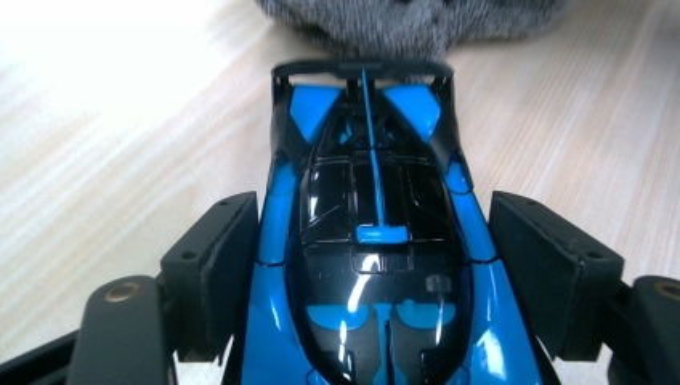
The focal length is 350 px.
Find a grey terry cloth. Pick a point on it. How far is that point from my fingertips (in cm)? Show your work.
Where the fingertips would meet: pixel (369, 215), depth ≈ 11.4 cm
Grey terry cloth: pixel (364, 28), depth ≈ 15.0 cm
Forward = object depth - fingertip depth = 15.0 - 11.4 = 3.6 cm
Right of the fingertips ≈ 0.1 cm
Down from the fingertips ≈ -7.9 cm
Distance = sqrt(forward^2 + right^2 + down^2) = sqrt(3.6^2 + 0.1^2 + (-7.9)^2) = 8.7 cm
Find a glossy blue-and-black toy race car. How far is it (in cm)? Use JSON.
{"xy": [369, 287], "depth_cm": 7.7}
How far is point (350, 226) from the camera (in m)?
0.084
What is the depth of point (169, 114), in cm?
15.7
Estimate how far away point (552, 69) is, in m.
0.177
